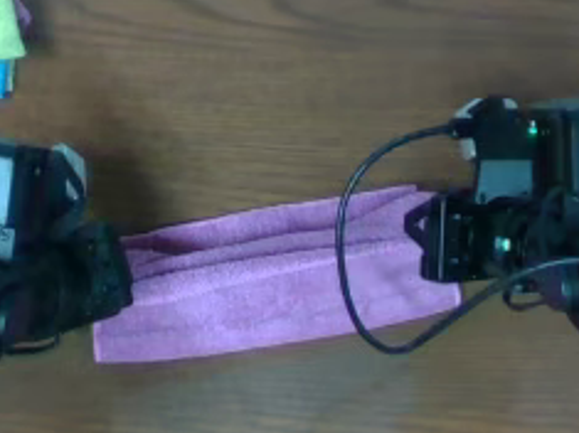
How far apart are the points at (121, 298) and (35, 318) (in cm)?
6.5
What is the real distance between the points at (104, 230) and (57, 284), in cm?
5.5
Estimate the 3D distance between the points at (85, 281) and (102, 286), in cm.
1.2
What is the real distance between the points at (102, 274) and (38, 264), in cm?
5.7
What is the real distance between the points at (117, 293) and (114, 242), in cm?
3.7
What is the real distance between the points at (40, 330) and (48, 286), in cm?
7.6
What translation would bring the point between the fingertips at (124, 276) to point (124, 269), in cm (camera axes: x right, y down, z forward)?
0.1, -0.6, -1.1
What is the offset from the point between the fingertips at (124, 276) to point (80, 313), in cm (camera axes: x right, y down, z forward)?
-2.1, 2.9, -9.6
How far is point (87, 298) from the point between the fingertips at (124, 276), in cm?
10.2
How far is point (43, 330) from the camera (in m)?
0.811
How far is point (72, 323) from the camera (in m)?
0.800
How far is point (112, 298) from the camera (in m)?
0.785
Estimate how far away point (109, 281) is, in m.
0.785
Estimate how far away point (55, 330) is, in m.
0.806
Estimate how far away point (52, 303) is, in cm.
75.4
